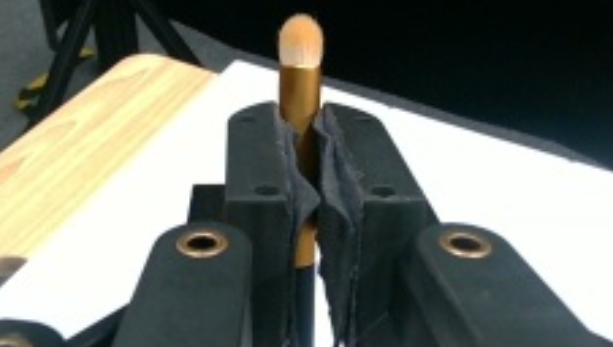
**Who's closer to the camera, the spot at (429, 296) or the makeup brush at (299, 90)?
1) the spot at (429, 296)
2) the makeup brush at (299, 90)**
1

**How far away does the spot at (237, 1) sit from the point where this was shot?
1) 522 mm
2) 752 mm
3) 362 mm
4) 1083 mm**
4

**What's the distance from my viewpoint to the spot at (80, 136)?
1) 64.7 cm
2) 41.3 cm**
2

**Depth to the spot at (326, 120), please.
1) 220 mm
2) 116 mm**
2

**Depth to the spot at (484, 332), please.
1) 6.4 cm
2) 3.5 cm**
1

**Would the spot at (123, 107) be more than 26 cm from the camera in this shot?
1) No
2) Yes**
2

